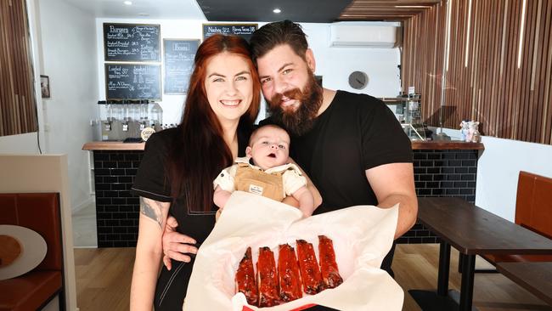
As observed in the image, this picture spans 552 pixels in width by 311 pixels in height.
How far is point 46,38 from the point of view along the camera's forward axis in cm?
496

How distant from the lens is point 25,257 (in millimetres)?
2582

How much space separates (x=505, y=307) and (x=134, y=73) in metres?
5.96

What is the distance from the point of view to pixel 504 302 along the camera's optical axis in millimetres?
3166

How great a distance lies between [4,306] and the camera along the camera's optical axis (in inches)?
85.3

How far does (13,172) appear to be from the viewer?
2785 millimetres

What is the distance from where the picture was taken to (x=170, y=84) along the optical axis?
654cm

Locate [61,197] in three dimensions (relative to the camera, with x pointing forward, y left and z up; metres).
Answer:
(2.83, 1.57, -0.31)

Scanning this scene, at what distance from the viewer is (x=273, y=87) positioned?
1557mm

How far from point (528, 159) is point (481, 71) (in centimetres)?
124

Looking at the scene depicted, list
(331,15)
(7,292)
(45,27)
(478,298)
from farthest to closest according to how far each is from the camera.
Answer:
(331,15) → (45,27) → (478,298) → (7,292)

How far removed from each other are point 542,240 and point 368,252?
1991 millimetres

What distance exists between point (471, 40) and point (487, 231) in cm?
275

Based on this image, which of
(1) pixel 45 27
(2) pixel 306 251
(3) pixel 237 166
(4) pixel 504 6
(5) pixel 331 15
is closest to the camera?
(2) pixel 306 251

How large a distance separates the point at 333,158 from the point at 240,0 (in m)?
4.18

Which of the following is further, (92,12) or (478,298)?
(92,12)

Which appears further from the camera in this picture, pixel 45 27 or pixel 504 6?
pixel 45 27

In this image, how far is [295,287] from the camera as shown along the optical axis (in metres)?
0.97

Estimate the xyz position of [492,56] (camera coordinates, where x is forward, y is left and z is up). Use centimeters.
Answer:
(397, -223, 101)

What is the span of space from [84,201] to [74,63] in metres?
2.11

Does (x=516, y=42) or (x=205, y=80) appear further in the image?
(x=516, y=42)

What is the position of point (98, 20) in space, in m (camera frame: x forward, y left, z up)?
(6.39, 2.93, 2.22)

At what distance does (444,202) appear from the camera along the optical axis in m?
3.32
